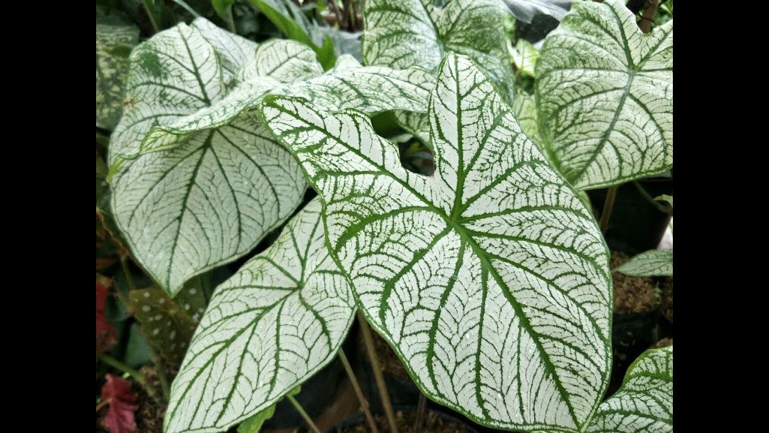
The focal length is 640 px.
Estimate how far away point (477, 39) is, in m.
0.503
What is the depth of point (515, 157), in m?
0.348
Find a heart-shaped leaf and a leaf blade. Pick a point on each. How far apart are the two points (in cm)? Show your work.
Heart-shaped leaf: at (221, 145), depth ≈ 47.2 cm
Leaf blade: at (463, 254), depth ≈ 33.4 cm
Offset across the image ≈ 17.8 cm
Depth offset = 47.2 - 33.4 = 13.8 cm
Straight-line distance = sqrt(offset across the image^2 + depth offset^2) = sqrt(17.8^2 + 13.8^2) = 22.5 cm
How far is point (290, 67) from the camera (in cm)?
47.3
